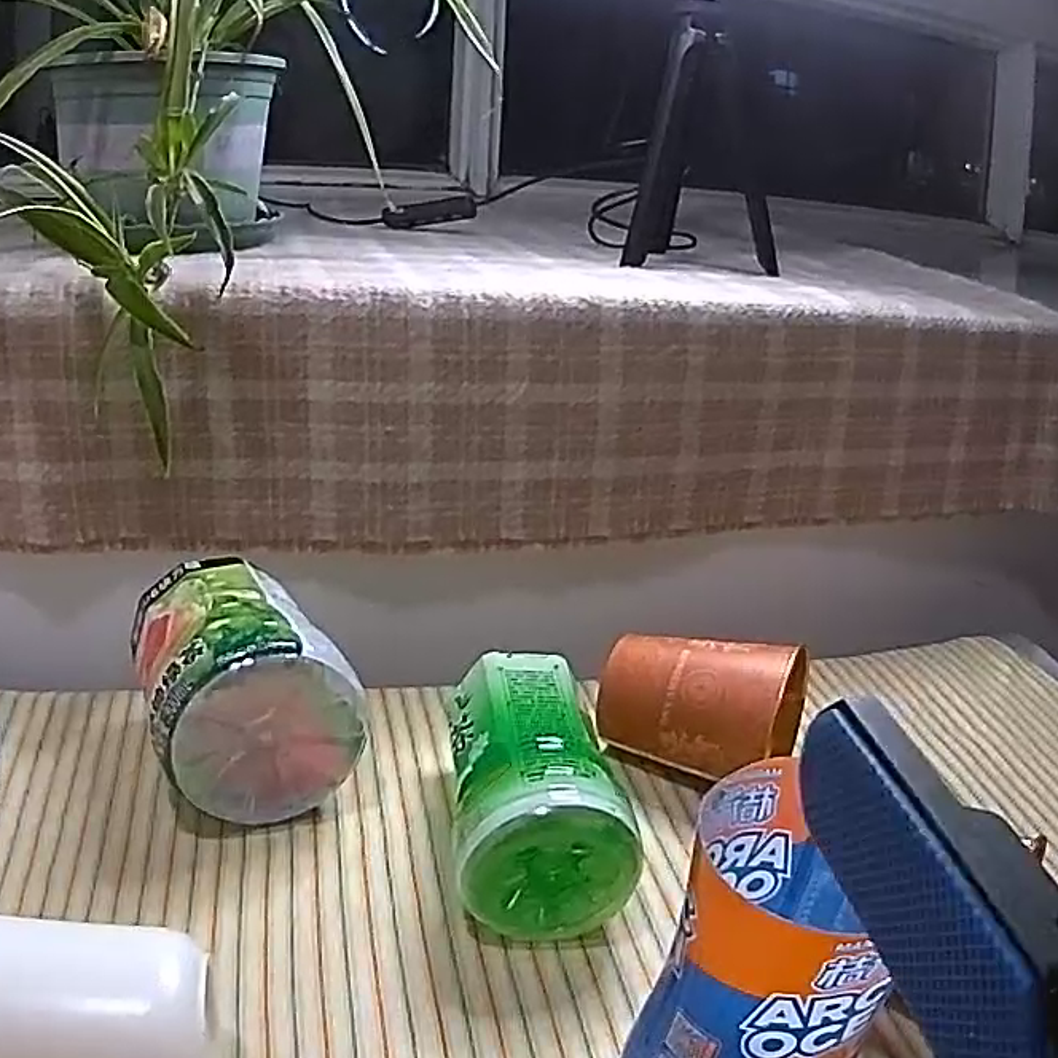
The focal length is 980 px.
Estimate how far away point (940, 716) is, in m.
0.44
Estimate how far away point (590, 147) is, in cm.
124.8
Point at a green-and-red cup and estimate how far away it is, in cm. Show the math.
Pixel: (250, 714)
Opposite edges: (147, 713), (350, 666)
Size in the image = sqrt((350 - 147)^2 + (713 - 666)^2) = 208 px
True size: about 7.8 cm
Distance from the camera = focal length * true size / size in the image = 980 * 7.8 / 208 = 36.8 cm
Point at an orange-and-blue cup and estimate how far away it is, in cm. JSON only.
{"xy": [752, 1009], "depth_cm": 18.3}
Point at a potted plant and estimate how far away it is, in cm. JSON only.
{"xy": [163, 117], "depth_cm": 40.5}
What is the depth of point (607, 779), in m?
0.32
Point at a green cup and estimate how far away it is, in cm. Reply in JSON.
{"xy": [537, 794], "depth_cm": 30.4}
